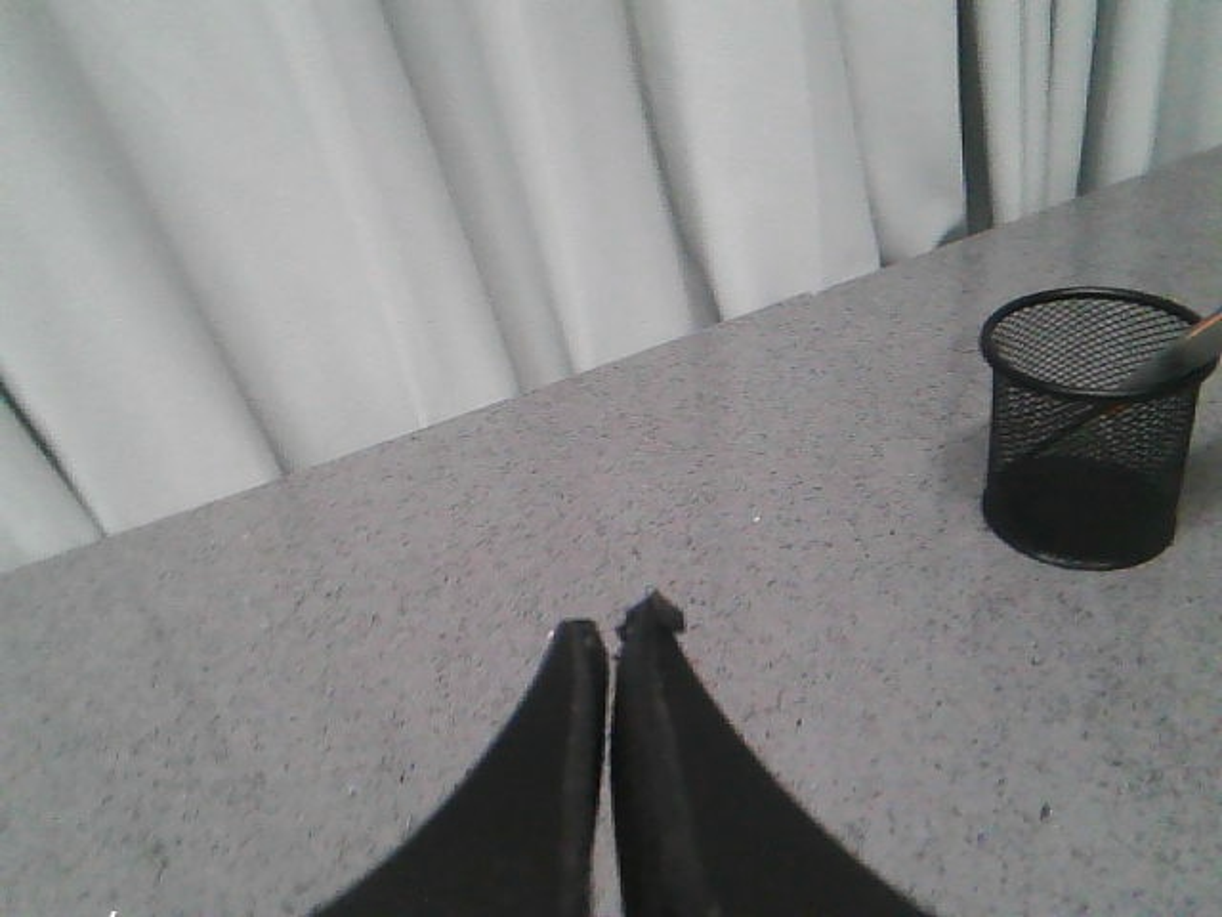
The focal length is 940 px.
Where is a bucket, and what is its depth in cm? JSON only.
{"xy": [1091, 423], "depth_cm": 37.5}
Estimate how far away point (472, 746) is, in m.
0.39
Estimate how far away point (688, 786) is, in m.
0.08
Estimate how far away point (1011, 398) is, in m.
0.40
